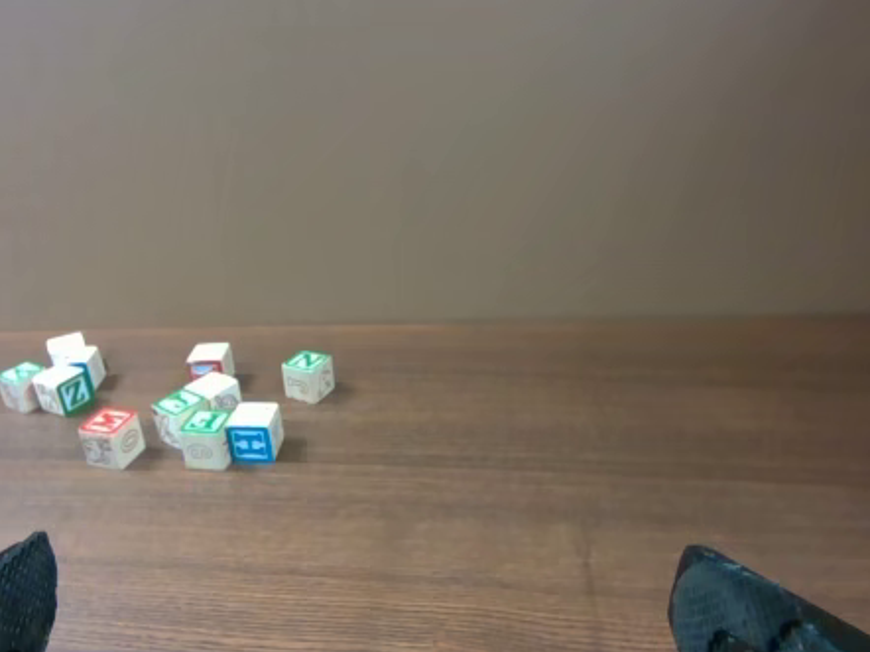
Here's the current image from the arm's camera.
### How big is the gap between the gripper tips and the blue-faced cube at (x=254, y=428)? Give it in mm.
342 mm.

### The pale cube at (x=205, y=450) sideways from the fingers: how far? Give it in mm.
Left by 109 mm.

### Is the horse cube at (x=311, y=365) right of the gripper or left of it?
Left.

### how far ahead along the gripper direction is the horse cube at (x=311, y=365)
Give it in mm.
378 mm.

